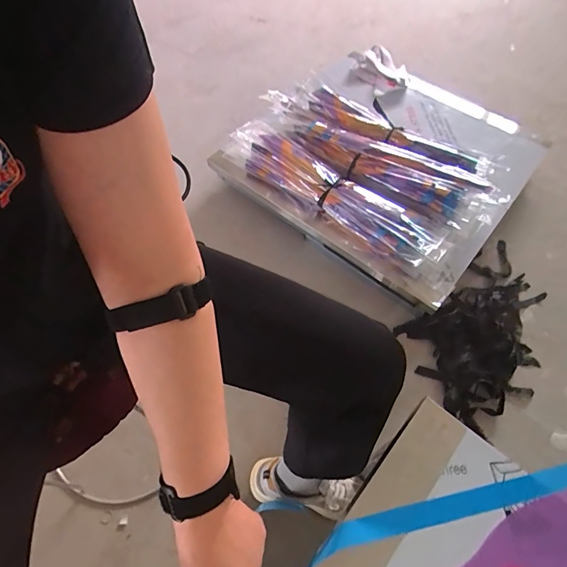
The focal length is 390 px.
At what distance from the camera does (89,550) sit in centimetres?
76.3

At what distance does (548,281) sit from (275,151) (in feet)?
2.865

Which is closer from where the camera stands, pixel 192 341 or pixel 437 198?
pixel 192 341

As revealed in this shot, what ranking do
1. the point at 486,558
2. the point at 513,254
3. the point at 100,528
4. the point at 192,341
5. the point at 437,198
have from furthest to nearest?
the point at 513,254 > the point at 437,198 > the point at 100,528 > the point at 486,558 > the point at 192,341

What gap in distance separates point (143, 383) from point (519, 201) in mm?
1506

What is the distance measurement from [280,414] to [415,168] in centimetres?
71.5

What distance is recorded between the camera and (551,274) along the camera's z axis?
1.131 meters

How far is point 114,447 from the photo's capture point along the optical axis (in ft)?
2.737

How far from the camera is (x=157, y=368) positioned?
325 mm

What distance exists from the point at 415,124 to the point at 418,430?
1.081 m

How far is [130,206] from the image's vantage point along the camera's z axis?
0.263 metres

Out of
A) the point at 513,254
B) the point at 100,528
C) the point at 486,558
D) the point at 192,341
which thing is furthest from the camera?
the point at 513,254

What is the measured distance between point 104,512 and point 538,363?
1.058 meters

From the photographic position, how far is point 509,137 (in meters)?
1.279

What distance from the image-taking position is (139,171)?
25.4cm

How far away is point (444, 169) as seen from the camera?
1.055 metres

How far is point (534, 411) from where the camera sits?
0.916 m

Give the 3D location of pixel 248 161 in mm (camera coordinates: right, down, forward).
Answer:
(-101, -347, 1105)

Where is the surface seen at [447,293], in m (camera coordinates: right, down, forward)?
(0.399, 0.024, 0.948)

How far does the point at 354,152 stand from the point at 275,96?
1.027ft

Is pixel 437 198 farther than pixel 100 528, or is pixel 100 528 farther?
pixel 437 198

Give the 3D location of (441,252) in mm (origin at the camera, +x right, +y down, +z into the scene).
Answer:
(372, -73, 915)
